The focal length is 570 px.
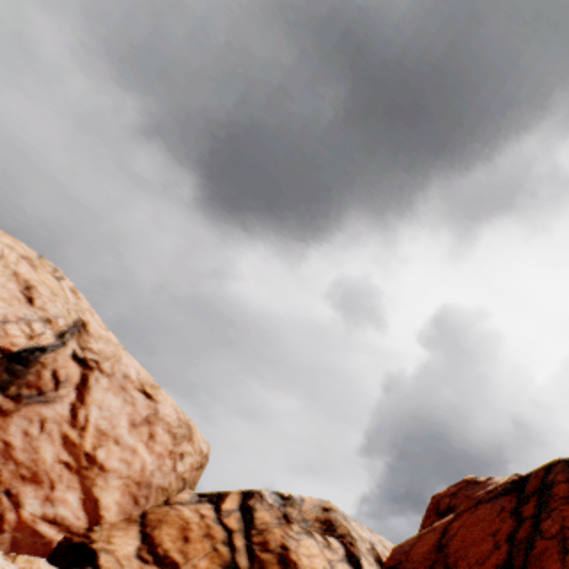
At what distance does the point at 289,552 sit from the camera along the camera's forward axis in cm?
3743

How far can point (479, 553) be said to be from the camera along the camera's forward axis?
13570mm

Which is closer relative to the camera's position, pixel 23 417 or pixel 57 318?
pixel 23 417

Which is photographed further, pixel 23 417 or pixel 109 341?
pixel 109 341

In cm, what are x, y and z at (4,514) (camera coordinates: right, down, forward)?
(-1696, 1420, 3435)

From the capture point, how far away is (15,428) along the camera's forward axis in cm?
3652

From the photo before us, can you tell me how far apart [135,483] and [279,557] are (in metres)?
11.6

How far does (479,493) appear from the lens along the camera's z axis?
17673 millimetres

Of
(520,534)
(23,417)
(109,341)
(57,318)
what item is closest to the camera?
(520,534)

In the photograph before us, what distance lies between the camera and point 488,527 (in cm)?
1419

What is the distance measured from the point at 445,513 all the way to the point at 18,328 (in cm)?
2941

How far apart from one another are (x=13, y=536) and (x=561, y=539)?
110ft

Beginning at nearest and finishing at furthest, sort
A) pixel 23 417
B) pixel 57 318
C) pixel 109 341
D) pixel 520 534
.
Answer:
pixel 520 534, pixel 23 417, pixel 57 318, pixel 109 341

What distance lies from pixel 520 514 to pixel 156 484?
32707mm

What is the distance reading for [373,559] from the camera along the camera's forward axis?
42.2m

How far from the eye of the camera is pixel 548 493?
13.5 metres

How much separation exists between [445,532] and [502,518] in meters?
1.95

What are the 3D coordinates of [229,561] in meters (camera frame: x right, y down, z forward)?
(-3.59, 18.40, 35.94)

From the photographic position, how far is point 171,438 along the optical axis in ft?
143

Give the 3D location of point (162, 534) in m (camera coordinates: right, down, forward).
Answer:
(-8.26, 17.16, 37.52)

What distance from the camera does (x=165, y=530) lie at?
37835mm

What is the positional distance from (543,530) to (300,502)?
3830 centimetres
